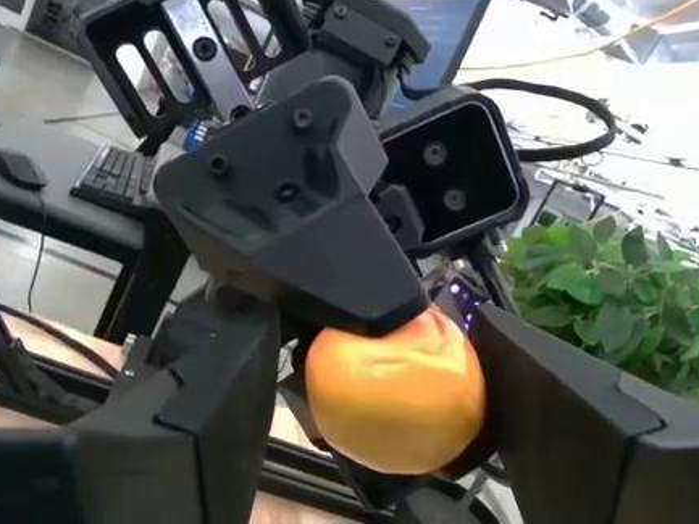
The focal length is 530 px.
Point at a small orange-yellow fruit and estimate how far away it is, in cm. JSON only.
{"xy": [396, 386], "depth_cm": 8.6}
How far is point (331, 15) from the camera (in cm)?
23.2
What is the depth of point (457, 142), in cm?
18.1
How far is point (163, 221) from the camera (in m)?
0.936
